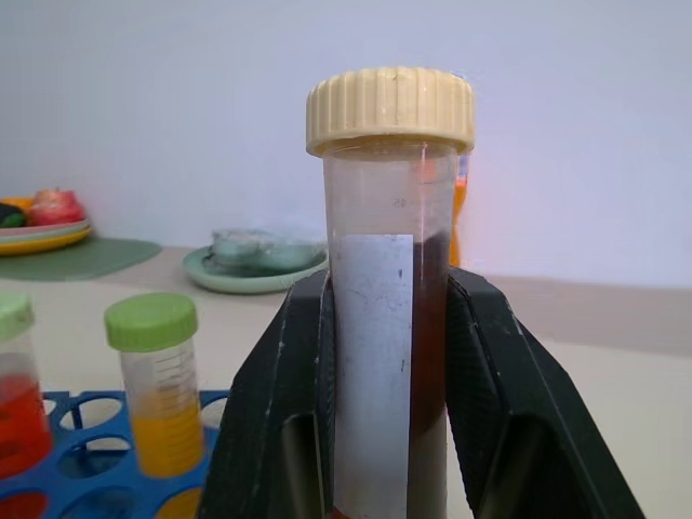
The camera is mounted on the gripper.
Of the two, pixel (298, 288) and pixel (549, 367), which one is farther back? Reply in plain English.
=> Of the pair pixel (298, 288) and pixel (549, 367), the one farther out is pixel (298, 288).
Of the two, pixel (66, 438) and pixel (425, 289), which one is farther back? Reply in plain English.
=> Of the pair pixel (66, 438) and pixel (425, 289), the one farther out is pixel (66, 438).
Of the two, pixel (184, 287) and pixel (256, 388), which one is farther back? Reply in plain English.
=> Of the pair pixel (184, 287) and pixel (256, 388), the one farther out is pixel (184, 287).
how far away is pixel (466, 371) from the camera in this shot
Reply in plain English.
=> The camera depth at pixel (466, 371) is 71 mm.
